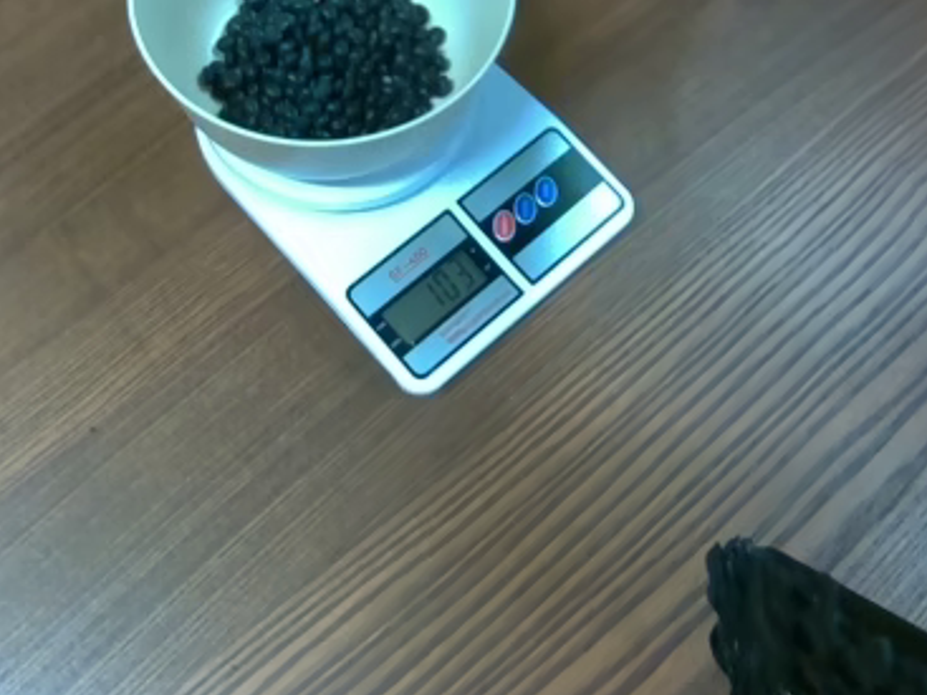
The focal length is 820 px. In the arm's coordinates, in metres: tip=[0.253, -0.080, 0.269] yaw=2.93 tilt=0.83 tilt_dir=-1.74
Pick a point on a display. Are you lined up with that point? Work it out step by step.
Display: pixel (453, 279)
Spot straight below the gripper: (375, 600)
Error right in the picture: about 0.038 m
Error up in the picture: about 0.143 m
Picture right, in the arm's axes = (cos(yaw), sin(yaw)) = (cos(2.93), sin(2.93)) = (-0.978, 0.210)
Picture up, in the arm's axes = (-sin(yaw), cos(yaw)) = (-0.210, -0.978)
Move = error right * picture right + error up * picture up = 0.038 * (-0.978, 0.210) + 0.143 * (-0.210, -0.978) = (-0.067, -0.132) m
Target = tip + move = (0.253, -0.080) + (-0.067, -0.132) = (0.186, -0.212) m
Length of the move = sqrt((-0.067)^2 + (-0.132)^2) = 0.148 m
Lined up (within 0.02 m)? 0.148 >= 0.02, so no
